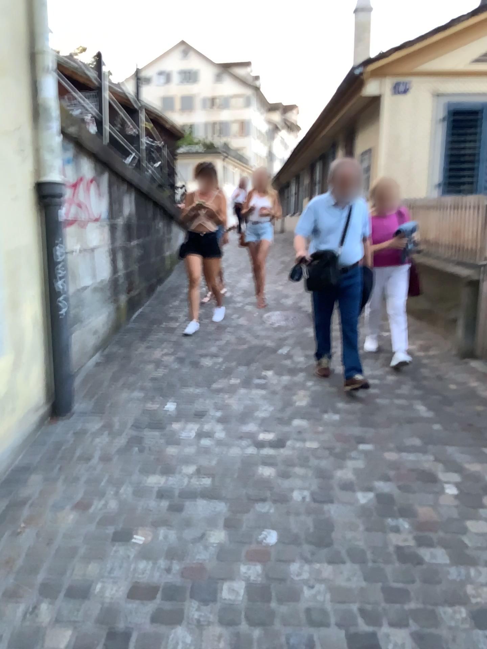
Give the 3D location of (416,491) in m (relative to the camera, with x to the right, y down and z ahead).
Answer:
(0.82, 0.82, 2.53)

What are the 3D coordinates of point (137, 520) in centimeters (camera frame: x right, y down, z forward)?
(-43, 83, 222)

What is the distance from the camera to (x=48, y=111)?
2.99m

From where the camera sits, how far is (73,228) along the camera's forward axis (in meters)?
3.73

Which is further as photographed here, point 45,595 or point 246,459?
point 246,459

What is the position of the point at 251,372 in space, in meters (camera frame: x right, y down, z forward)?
(0.06, 0.42, 4.04)

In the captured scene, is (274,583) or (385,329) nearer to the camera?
(274,583)

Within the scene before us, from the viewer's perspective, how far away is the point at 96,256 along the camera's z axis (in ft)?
14.0

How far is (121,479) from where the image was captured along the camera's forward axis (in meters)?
2.51

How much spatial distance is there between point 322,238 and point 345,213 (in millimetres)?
237

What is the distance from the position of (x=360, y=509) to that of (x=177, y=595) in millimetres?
922

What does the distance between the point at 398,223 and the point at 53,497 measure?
3291 mm

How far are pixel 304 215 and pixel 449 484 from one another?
208 centimetres

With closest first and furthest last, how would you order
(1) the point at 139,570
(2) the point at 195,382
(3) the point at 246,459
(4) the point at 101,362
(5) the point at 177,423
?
(1) the point at 139,570 → (3) the point at 246,459 → (5) the point at 177,423 → (2) the point at 195,382 → (4) the point at 101,362

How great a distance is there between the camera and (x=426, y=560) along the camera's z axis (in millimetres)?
2059

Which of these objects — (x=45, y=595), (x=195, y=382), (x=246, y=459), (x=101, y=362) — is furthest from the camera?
(x=101, y=362)

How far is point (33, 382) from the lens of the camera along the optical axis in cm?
290

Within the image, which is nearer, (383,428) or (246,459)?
(246,459)

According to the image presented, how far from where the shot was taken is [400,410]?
137 inches

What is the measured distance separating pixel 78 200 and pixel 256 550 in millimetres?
2753

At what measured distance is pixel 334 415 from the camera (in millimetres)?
3334

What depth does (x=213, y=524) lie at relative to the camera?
2.21 metres

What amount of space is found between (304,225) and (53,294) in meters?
1.79
